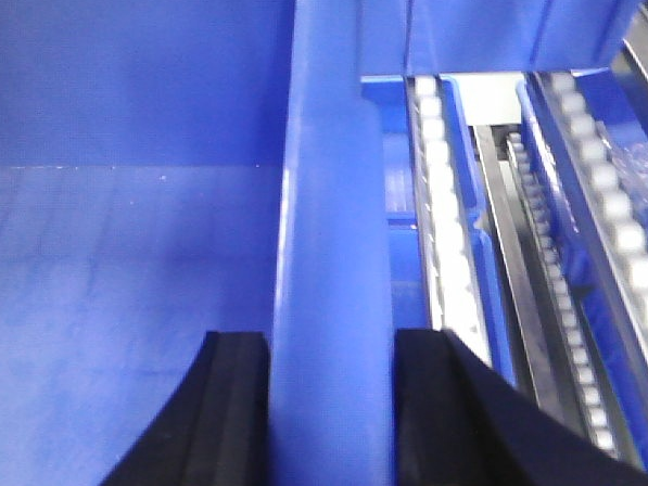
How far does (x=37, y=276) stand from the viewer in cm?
29.6

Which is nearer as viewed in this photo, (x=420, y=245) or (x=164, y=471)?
(x=164, y=471)

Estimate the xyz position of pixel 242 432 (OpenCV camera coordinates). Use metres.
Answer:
(-0.013, 0.029, 0.084)

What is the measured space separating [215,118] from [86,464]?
17.7cm

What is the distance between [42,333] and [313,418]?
0.233m

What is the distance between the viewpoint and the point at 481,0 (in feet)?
1.594

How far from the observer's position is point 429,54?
21.66 inches

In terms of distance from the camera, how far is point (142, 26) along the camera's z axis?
0.759 feet

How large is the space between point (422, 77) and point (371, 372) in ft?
1.746

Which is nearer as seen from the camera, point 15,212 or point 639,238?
point 15,212

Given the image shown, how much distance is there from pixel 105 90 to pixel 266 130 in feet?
0.280

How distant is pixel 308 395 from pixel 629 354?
0.380 metres

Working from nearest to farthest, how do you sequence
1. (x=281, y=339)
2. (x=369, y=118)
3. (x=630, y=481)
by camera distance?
1. (x=630, y=481)
2. (x=281, y=339)
3. (x=369, y=118)

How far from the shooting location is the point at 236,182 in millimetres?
319

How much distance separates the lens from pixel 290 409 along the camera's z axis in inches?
3.85

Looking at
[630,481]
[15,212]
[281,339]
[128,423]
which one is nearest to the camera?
[630,481]

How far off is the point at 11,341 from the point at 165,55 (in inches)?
6.54

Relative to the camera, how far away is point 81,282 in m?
0.293

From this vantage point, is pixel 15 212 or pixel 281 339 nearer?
pixel 281 339

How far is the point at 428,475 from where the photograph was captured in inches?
2.97

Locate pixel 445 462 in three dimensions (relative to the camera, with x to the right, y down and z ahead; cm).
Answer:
(1.7, 3.1, 7.8)

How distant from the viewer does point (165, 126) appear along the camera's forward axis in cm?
29.1

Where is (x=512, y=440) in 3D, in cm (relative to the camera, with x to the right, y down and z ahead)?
(2.6, 2.7, 7.5)
